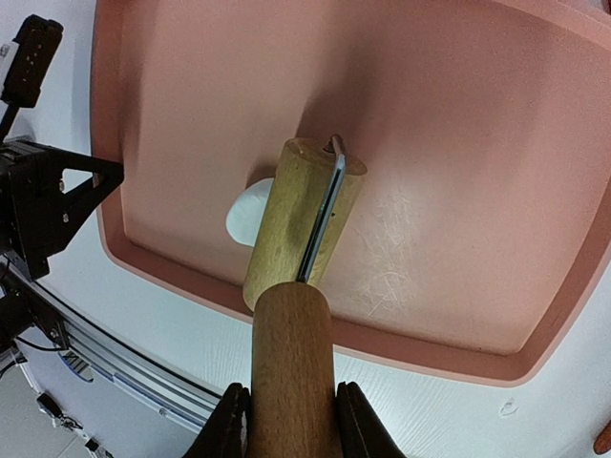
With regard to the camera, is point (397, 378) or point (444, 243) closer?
point (444, 243)

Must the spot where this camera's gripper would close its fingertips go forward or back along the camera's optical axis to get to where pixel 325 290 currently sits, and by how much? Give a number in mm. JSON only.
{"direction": "forward", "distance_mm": 125}

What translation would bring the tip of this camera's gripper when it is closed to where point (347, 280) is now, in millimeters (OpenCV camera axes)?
(30, -19, 117)

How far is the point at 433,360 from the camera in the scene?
0.197 m

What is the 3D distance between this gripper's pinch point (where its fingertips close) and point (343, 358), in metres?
0.157

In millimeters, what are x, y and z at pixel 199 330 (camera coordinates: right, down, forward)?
(-90, 91, 278)

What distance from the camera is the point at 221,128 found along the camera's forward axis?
0.193m

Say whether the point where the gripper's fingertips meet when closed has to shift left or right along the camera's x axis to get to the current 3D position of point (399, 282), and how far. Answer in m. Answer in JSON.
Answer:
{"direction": "right", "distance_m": 0.062}

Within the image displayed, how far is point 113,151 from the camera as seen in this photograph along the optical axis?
0.712 ft

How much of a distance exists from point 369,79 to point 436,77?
1.39 inches

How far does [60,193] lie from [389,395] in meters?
0.286

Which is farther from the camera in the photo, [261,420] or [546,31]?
[546,31]

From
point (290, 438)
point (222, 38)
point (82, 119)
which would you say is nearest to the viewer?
point (290, 438)

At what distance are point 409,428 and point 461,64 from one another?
0.970ft

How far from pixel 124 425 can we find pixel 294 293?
548 mm

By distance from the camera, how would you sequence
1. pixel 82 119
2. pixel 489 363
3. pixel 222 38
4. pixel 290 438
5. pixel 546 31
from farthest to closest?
pixel 82 119 > pixel 489 363 > pixel 222 38 > pixel 546 31 > pixel 290 438

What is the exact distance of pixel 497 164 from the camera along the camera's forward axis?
15.6 centimetres

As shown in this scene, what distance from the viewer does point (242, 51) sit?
0.168 metres

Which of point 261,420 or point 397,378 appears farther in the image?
point 397,378

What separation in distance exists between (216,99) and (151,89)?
0.055 m

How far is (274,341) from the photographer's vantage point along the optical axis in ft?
0.302

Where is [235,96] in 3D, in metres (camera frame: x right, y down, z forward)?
(-0.037, -0.079, 0.181)

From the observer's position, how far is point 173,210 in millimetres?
231

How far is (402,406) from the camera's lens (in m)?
0.247

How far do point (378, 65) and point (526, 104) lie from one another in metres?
0.084

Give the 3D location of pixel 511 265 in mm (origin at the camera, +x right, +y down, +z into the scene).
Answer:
(132, 22, 175)

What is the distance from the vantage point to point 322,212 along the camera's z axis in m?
0.130
